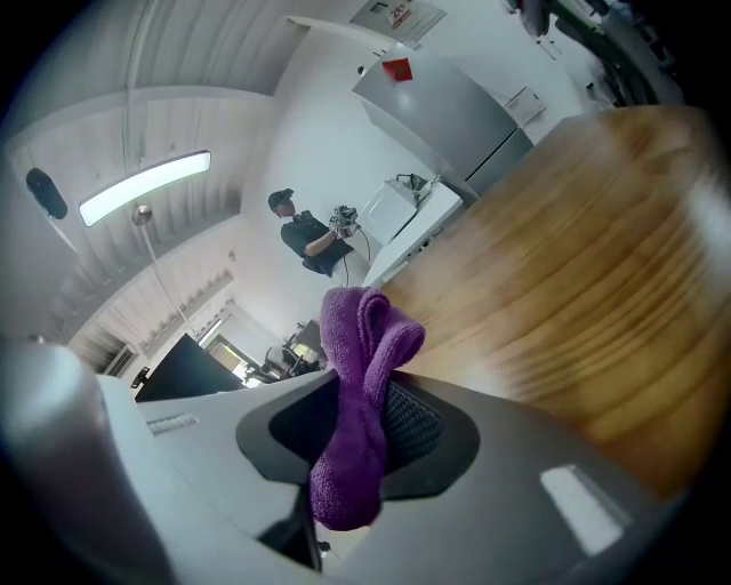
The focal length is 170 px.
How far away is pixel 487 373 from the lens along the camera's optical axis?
0.140 metres

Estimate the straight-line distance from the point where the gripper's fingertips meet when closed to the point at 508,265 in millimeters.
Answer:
236

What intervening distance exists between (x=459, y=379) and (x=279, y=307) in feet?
11.752

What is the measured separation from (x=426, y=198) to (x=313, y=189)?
4.173ft

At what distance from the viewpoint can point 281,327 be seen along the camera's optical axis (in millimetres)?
3688

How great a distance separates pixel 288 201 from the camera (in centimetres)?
135.2

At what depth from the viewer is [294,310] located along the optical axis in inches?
121.04

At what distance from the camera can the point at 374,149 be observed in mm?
1285

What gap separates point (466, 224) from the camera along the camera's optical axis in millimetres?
375

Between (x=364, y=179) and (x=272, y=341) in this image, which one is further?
(x=272, y=341)

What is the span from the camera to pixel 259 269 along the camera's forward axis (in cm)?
273.4

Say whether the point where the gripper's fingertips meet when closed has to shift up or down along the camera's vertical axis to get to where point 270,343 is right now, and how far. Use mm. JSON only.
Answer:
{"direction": "down", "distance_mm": 1399}

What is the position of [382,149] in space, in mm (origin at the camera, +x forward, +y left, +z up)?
(1268, -143, 1225)

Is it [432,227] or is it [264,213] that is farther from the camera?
[264,213]

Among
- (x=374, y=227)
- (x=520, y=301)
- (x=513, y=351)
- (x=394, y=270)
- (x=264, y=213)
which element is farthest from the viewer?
(x=264, y=213)

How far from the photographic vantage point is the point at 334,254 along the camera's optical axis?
1.418 m

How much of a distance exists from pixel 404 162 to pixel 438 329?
61.91 inches

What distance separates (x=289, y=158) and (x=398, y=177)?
3.953ft

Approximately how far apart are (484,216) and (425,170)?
130.4cm

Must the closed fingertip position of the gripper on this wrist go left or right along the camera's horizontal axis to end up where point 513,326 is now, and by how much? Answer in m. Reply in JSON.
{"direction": "right", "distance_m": 0.161}

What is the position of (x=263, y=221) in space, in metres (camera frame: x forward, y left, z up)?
(2.116, 1.438, 0.943)

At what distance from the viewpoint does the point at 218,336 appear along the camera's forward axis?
3696mm

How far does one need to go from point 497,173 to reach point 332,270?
1346mm

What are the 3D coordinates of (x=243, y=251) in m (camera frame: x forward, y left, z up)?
(2.611, 2.133, 0.636)

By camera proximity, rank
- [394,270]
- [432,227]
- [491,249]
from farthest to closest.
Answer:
[394,270]
[432,227]
[491,249]

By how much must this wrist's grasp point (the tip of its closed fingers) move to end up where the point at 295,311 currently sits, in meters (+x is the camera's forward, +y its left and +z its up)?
(2.987, 1.324, -0.383)

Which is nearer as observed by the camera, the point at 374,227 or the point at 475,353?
the point at 475,353
